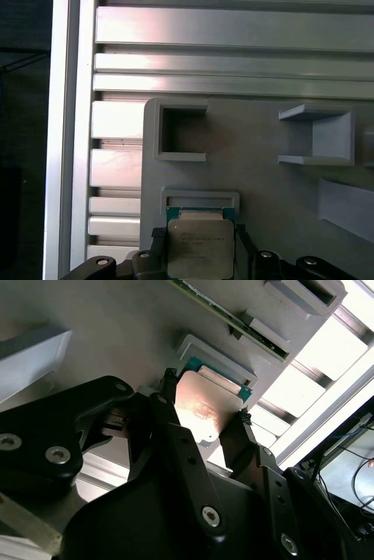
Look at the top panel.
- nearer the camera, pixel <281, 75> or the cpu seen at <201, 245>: The cpu seen at <201, 245>.
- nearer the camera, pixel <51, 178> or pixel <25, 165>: Pixel <51, 178>.
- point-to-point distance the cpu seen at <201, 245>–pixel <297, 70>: 157 millimetres.
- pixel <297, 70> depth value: 192 millimetres.
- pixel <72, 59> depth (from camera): 194 millimetres.
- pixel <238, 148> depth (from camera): 184 millimetres.
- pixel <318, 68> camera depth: 192 millimetres.
